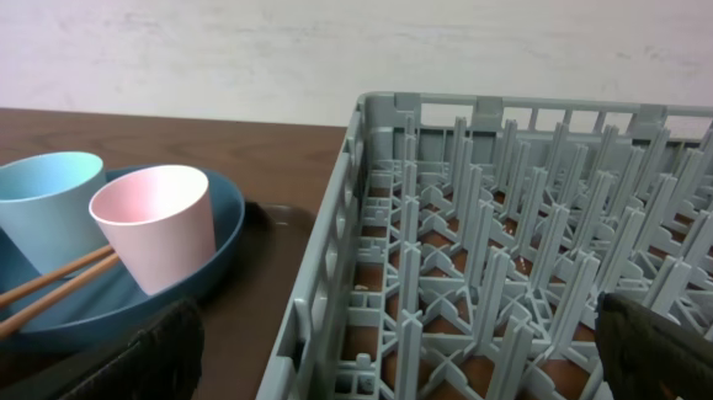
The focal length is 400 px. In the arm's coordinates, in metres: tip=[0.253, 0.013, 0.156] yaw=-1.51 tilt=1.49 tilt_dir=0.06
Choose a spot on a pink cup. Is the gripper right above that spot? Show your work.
Pink cup: pixel (152, 206)
Spot straight below the gripper: below the image
Offset right in the image ≈ -0.186 m
Offset up in the image ≈ 0.196 m
Image right, in the arm's axes = (cos(yaw), sin(yaw)) = (cos(-1.51), sin(-1.51)) = (0.061, -0.998)
Image up, in the arm's axes = (-sin(yaw), cos(yaw)) = (0.998, 0.061)
Move = offset right * image right + offset up * image up = -0.186 * (0.061, -0.998) + 0.196 * (0.998, 0.061) = (0.184, 0.198) m
Goal = tip + move = (0.253, 0.013) + (0.184, 0.198) = (0.437, 0.211) m
Distance to move = sqrt(0.184^2 + 0.198^2) = 0.270 m
Lined up (within 0.02 m)? 0.270 >= 0.02, so no
